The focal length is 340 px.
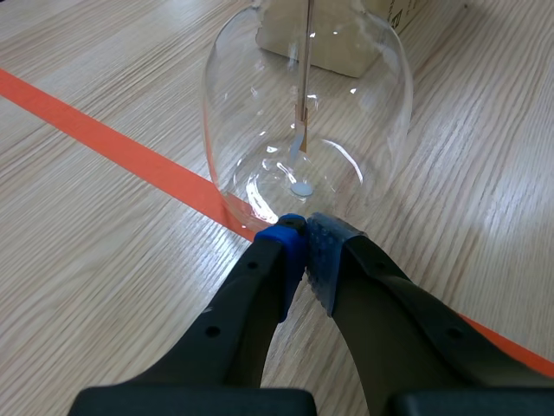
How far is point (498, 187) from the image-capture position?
0.19m

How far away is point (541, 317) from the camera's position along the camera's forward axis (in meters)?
0.15

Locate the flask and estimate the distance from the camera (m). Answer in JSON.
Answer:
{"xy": [260, 104], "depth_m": 0.265}

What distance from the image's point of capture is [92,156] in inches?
8.43

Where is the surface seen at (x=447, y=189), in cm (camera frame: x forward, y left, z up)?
(19.3, -9.5, 1.5)

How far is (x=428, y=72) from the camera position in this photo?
252 mm

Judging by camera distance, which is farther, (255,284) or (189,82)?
(189,82)

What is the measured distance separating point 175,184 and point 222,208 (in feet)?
0.11

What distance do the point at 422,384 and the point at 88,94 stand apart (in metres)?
0.28

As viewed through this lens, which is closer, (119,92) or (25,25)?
(119,92)

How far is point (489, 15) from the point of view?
293mm

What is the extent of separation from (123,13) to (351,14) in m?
0.22

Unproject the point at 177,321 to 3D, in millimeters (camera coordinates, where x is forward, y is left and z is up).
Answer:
(155, 47, -49)

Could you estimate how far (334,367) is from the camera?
0.470ft

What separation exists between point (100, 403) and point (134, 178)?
6.90 inches

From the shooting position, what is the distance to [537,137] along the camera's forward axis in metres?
0.21

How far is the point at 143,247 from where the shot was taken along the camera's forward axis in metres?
0.18

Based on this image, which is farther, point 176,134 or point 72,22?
point 72,22
